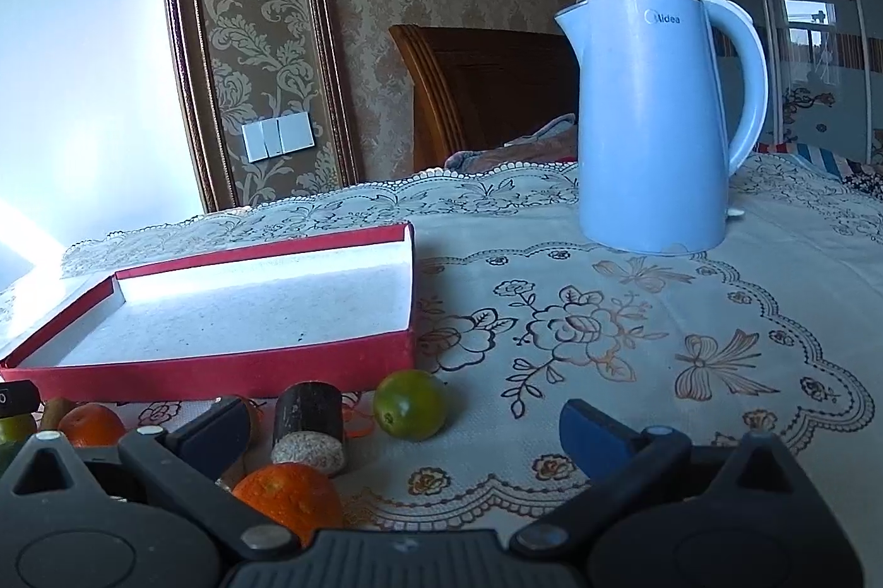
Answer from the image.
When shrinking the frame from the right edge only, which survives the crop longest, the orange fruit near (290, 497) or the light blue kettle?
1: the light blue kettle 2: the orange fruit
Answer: 2: the orange fruit
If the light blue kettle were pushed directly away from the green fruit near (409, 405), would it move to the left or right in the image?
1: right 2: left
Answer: 1: right
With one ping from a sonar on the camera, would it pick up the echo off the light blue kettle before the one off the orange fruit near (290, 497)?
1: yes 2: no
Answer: 2: no
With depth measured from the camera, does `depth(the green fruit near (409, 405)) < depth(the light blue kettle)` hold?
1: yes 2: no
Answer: 1: yes
